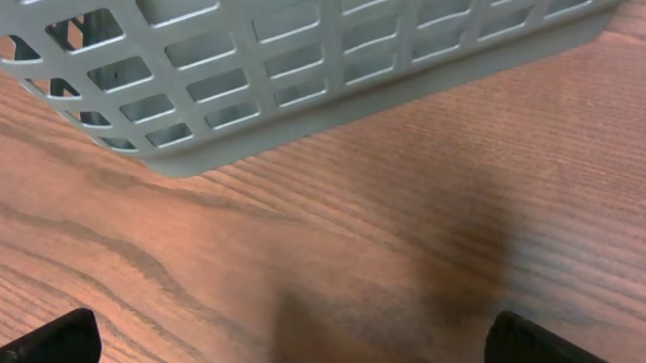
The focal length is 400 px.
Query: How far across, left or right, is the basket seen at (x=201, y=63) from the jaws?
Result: The left/right gap between the gripper fingers and the basket measures 35 millimetres left.
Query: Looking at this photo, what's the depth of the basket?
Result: The basket sits 162 millimetres from the camera.
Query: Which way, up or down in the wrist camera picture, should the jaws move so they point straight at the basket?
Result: To point straight at the basket, the robot's hand shifts in its camera picture up.
